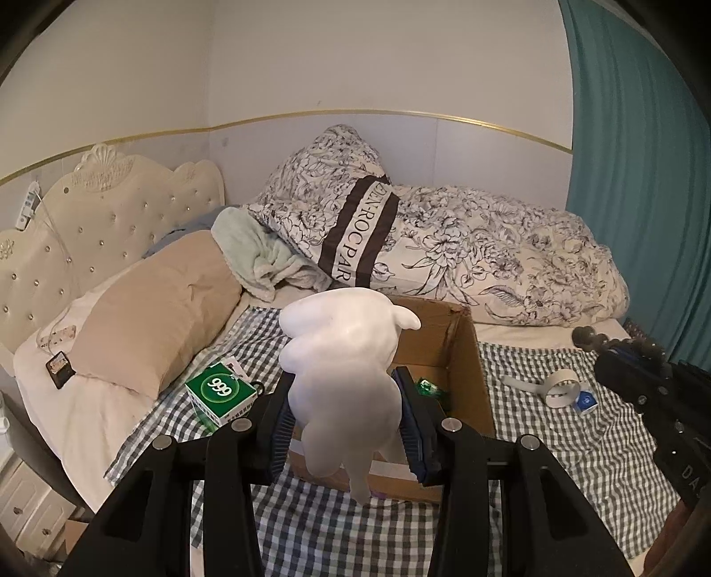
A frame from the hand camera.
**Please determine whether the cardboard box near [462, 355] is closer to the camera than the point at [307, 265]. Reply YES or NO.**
YES

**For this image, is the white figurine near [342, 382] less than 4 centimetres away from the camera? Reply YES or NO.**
NO

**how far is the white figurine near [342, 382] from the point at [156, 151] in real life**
roughly 159.3 centimetres

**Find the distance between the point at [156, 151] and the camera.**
roughly 101.6 centimetres

